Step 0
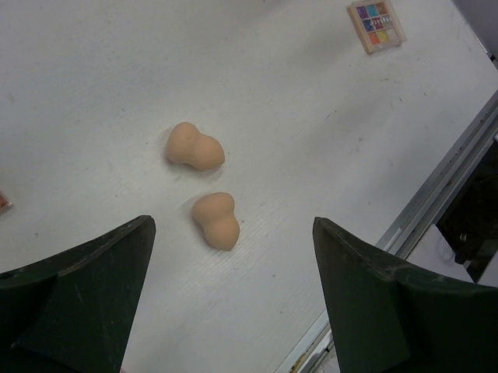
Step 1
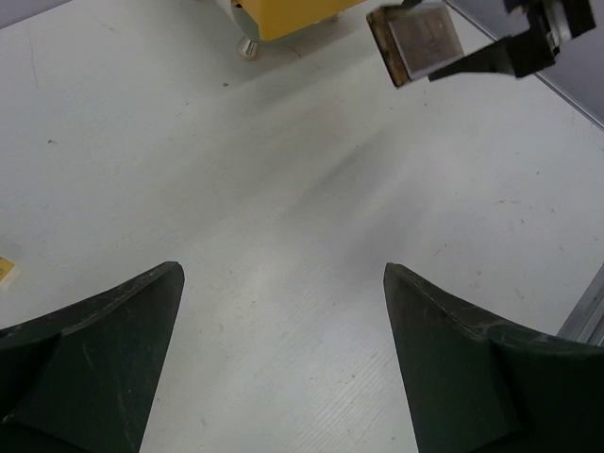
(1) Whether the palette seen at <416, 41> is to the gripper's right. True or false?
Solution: true
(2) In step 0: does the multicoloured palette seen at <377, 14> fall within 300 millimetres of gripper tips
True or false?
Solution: false
